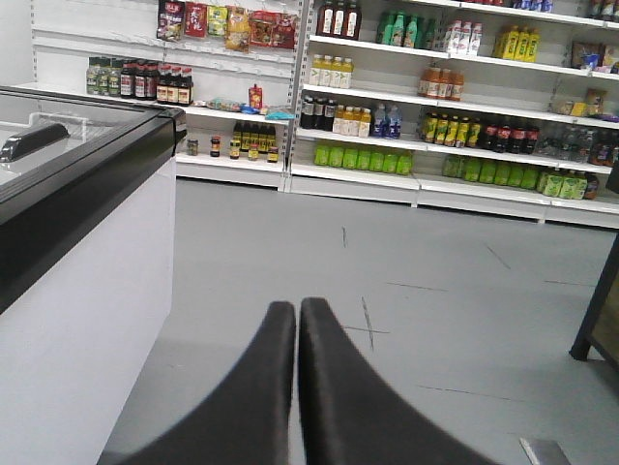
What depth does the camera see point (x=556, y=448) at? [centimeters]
134.6 cm
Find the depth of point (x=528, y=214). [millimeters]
3236 mm
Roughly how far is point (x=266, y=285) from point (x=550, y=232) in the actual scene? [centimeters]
208.1 cm
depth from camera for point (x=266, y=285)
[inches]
78.8 in
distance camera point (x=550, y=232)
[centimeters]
309.9 cm
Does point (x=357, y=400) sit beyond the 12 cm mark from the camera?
Nope
